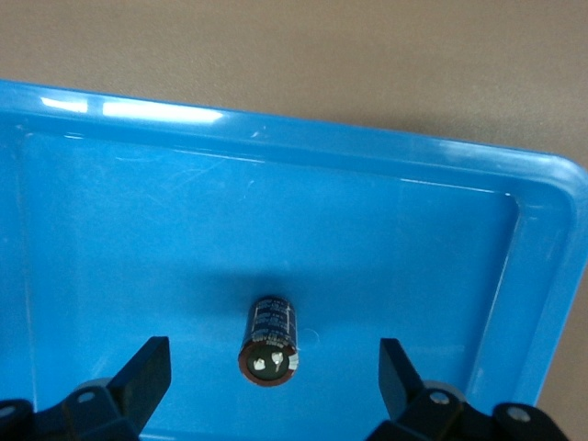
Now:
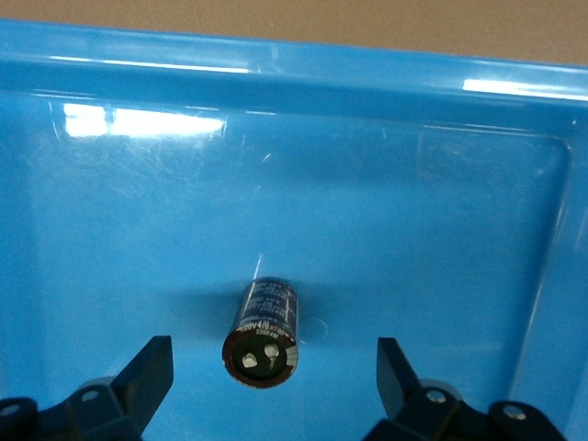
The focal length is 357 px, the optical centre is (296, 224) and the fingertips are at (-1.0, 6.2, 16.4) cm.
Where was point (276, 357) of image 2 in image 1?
[281, 363]
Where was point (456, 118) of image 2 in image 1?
[429, 175]
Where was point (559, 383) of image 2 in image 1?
[507, 375]
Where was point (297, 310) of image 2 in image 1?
[296, 323]
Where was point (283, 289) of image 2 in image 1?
[285, 306]
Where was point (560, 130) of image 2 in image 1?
[511, 190]
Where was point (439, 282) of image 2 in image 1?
[413, 296]
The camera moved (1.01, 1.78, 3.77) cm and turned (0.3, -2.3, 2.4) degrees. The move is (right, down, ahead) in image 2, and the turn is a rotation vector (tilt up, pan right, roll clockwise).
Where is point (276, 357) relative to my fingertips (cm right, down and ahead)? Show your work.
Same point in image 1: (281, 363)
Lens distortion: small
Corrected for the turn = (281, 363) rotated by (-0.3, 2.3, -2.4) degrees = (301, 365)
Shift in x = 301 - 276 = 25 px
Pixels from centre = 301 - 296 = 5 px
Depth = (focal length * move right - pixels from centre * move ahead) / shift = (357 * 1.01 - 5 * 3.77) / 25 = (360.57 - 18.85) / 25 = 341.72 / 25 = 13.7 cm
Right of the camera = (x - centre x) * depth / focal length = (276 - 296) * 13.7 / 357 = -0.8 cm
Down from the camera = (y - centre y) * depth / focal length = (357 - 224) * 13.7 / 357 = 5.1 cm
From the fingertips = (right, down, depth) - fingertips = (-0.8, 5.1, 13.7) - (-1.0, 6.2, 16.4) = (0.2, -1.1, -2.7) cm
If I closed now, would that point be between the fingertips? maybe
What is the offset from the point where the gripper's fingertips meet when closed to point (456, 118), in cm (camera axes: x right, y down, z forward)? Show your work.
Same point in image 1: (429, 175)
Lens distortion: small
Corrected for the turn = (429, 175) rotated by (-0.3, 2.3, -2.4) degrees = (443, 170)
Shift in y = 170 - 118 = 52 px
Pixels from centre = 170 - 224 = -54 px
Depth = (focal length * move down - pixels from centre * move ahead) / shift = (357 * 1.78 - (-54) * 3.77) / 52 = (635.46 - (-203.58)) / 52 = 839.04 / 52 = 16.1 cm
Right of the camera = (x - centre x) * depth / focal length = (456 - 296) * 16.1 / 357 = 7.2 cm
Down from the camera = (y - centre y) * depth / focal length = (118 - 224) * 16.1 / 357 = -4.8 cm
From the fingertips = (right, down, depth) - fingertips = (7.2, -4.8, 16.1) - (-1.0, 6.2, 16.4) = (8.2, -11.0, -0.3) cm
If I closed now, would that point be between the fingertips? no
